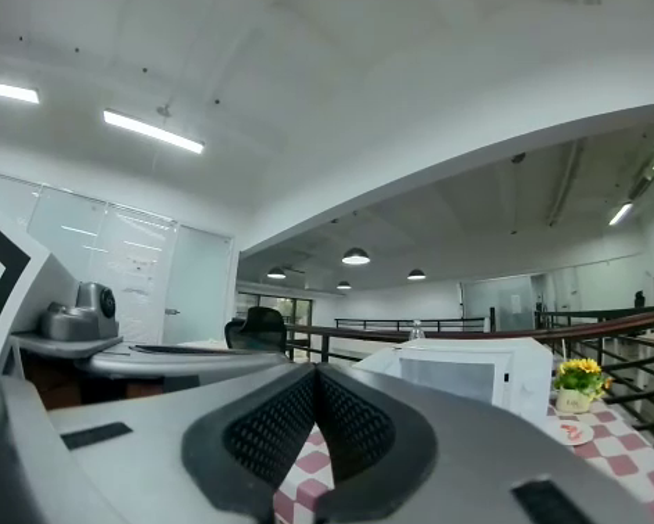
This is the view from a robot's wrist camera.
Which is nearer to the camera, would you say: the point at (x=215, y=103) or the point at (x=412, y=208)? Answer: point at (x=215, y=103)
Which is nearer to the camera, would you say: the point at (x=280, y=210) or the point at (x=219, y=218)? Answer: point at (x=280, y=210)
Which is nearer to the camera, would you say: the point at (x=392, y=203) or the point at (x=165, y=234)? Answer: point at (x=165, y=234)
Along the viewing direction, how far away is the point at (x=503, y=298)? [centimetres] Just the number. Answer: 490
